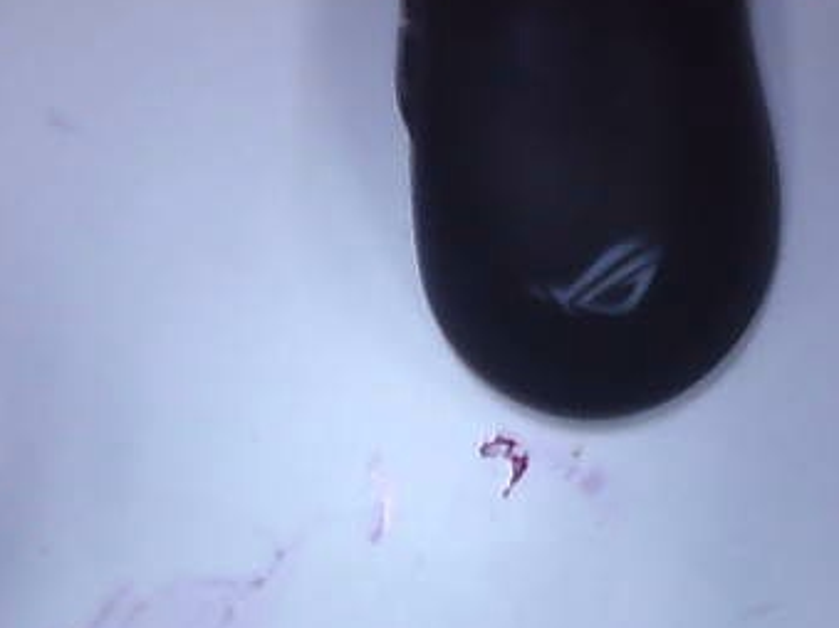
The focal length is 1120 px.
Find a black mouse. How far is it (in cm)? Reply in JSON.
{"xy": [580, 97], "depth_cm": 18.9}
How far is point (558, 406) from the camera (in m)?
0.211
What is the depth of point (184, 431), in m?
0.218
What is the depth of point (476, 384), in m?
0.217
